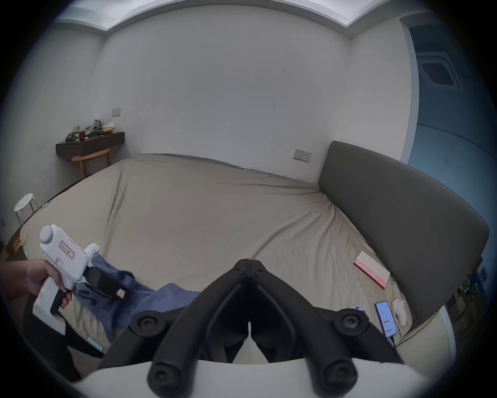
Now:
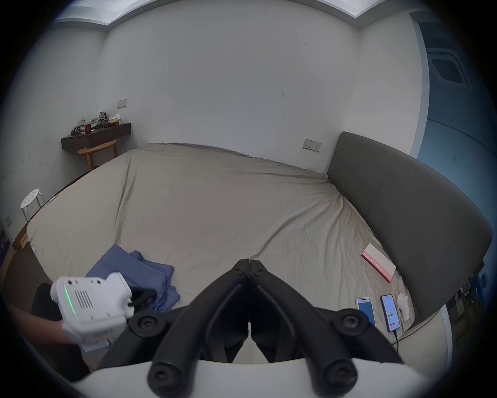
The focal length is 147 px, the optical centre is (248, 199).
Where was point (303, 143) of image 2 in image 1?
[294, 153]
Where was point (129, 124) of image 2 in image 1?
[122, 134]
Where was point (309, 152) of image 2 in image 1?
[300, 162]
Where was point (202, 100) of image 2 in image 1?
[194, 111]
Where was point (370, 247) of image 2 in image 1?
[363, 255]
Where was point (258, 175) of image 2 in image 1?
[249, 186]
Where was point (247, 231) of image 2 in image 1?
[236, 242]
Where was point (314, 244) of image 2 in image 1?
[305, 254]
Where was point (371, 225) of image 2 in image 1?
[363, 232]
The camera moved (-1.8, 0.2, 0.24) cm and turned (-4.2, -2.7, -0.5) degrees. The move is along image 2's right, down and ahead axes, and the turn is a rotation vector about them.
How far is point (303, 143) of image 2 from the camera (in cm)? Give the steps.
Same point in image 1: (294, 153)
Lens distortion: too large to triangulate
Depth ≈ 130.7 cm
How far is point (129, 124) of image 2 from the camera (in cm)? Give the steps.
Same point in image 1: (122, 134)
Lens distortion: too large to triangulate
Depth ≈ 118.4 cm
